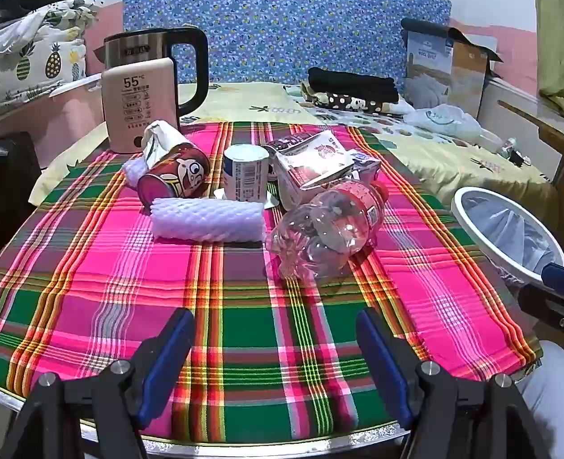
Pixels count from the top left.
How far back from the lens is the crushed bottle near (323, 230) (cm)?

20.4 cm

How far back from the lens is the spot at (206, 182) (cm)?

34.4 cm

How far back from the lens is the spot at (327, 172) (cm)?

27.7 cm

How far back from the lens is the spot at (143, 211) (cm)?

28.6 cm

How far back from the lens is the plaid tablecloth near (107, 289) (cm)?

19.3 cm

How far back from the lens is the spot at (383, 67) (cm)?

136.6 cm

